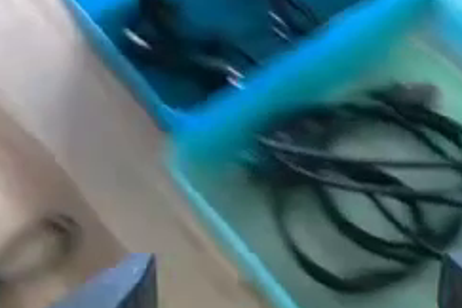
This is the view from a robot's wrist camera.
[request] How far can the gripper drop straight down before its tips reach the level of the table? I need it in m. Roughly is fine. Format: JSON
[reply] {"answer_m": 0.29}
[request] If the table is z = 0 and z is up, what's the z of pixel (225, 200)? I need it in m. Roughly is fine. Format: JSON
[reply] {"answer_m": 0.00}
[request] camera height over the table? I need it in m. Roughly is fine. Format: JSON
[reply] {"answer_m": 0.40}
